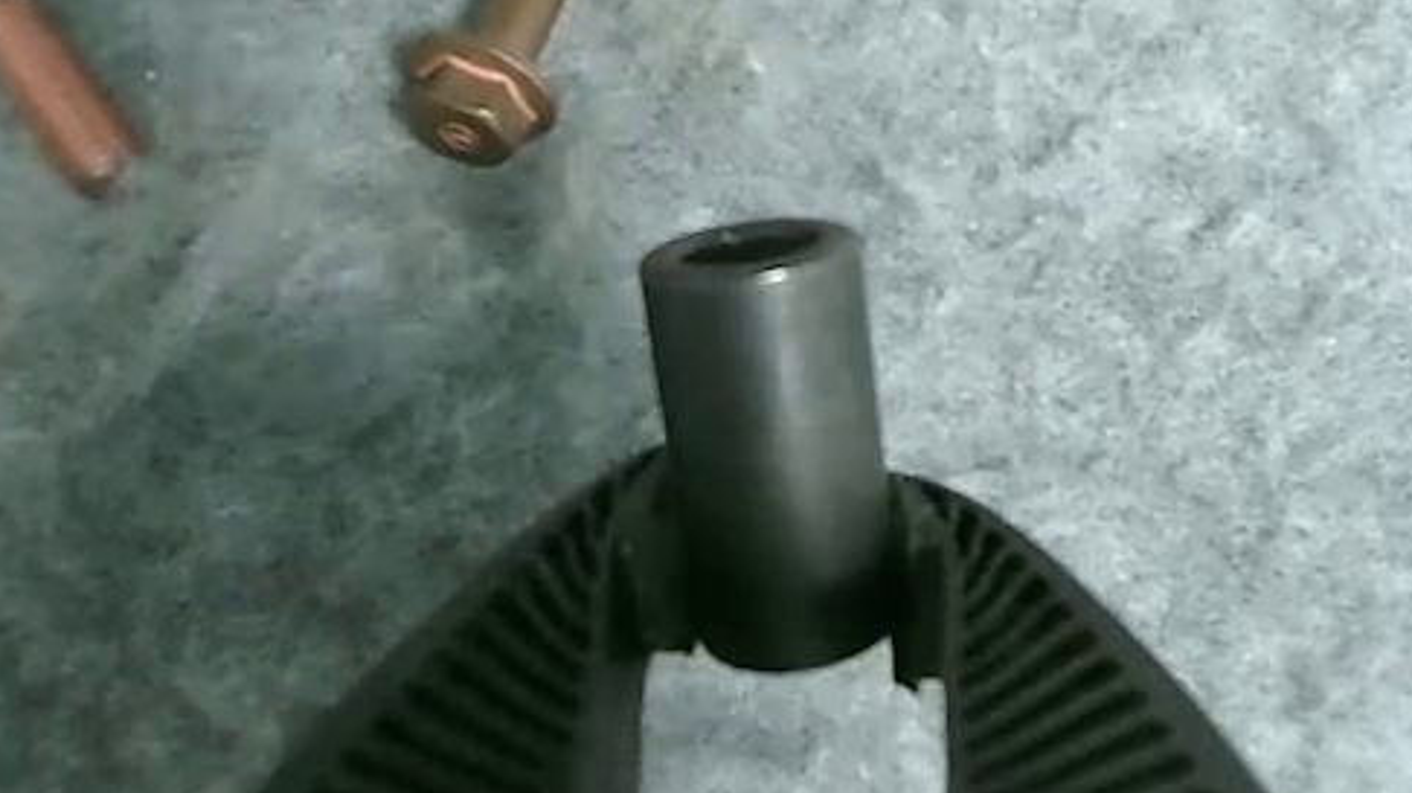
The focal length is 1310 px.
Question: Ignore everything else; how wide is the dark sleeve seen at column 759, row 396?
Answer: Something like 19mm.

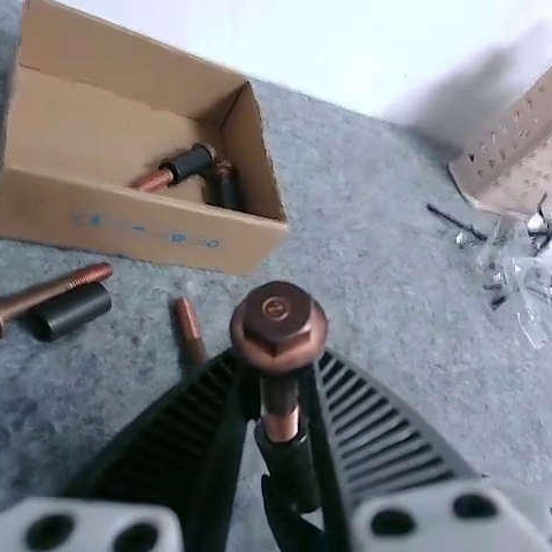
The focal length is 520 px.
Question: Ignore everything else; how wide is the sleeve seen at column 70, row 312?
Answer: Something like 18mm.

